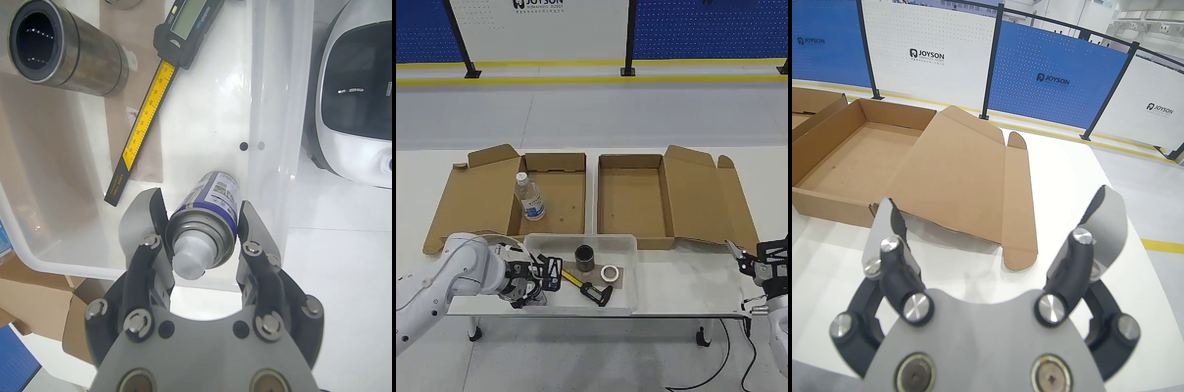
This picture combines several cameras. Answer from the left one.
Input: is pixel column 59, row 318 behind the bin located at column 44, row 208 depth-wise
[1] No [2] Yes
Output: [2] Yes
Input: So how far away from us is pixel column 64, row 90 in this picture?
[1] 18.1 cm [2] 8.3 cm
Output: [1] 18.1 cm
Input: How far would I have to move to get from pixel column 64, row 90 to pixel column 218, row 94 in a straight line?
[1] 6.5 cm [2] 10.0 cm [3] 23.9 cm [4] 15.5 cm
Output: [4] 15.5 cm
Input: Less than 40 cm between the lens and pixel column 125, row 87?
[1] Yes [2] No
Output: [1] Yes
Input: How much distance lies between the bin located at column 44, row 208 and pixel column 59, row 318, point to point?
[1] 3.1 cm [2] 12.6 cm [3] 25.5 cm [4] 6.2 cm
Output: [3] 25.5 cm
Input: I want to know how far pixel column 54, row 33 is from the camera.
[1] 10.0 cm [2] 18.3 cm [3] 5.5 cm [4] 33.4 cm
Output: [1] 10.0 cm
Input: In this picture, how far from the camera is pixel column 191, row 312?
[1] 102.0 cm [2] 26.4 cm [3] 51.9 cm [4] 200.2 cm
Output: [2] 26.4 cm
